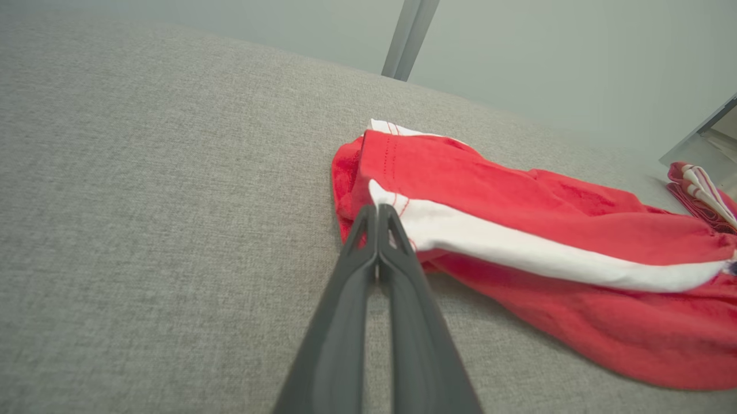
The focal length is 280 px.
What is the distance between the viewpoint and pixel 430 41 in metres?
0.594

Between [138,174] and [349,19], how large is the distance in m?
0.540

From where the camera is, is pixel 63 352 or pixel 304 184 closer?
pixel 63 352

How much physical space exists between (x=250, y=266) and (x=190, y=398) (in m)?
0.048

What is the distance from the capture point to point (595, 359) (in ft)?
0.462

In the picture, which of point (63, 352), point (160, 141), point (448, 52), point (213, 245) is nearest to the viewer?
point (63, 352)

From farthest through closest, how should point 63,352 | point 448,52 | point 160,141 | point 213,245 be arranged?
point 448,52 → point 160,141 → point 213,245 → point 63,352

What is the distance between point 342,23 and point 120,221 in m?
0.564

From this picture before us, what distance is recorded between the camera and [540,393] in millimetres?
123

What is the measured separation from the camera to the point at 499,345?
131 millimetres

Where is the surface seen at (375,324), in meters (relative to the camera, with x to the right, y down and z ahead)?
(0.003, 0.052, 0.119)

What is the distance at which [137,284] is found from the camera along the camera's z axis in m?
0.102

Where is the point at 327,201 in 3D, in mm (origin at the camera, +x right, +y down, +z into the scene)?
(-23, 0, 155)

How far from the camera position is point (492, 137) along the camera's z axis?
27.5 cm

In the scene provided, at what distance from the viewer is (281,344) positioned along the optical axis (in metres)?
0.105

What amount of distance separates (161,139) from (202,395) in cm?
12.8

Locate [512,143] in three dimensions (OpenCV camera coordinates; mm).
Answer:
(141, -57, 279)

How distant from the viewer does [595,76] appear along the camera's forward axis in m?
0.697

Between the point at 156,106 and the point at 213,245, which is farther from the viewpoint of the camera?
the point at 156,106

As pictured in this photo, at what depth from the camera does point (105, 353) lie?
87mm

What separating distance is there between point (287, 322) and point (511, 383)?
10.1cm

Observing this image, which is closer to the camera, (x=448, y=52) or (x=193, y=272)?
(x=193, y=272)

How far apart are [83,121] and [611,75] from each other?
3.273ft
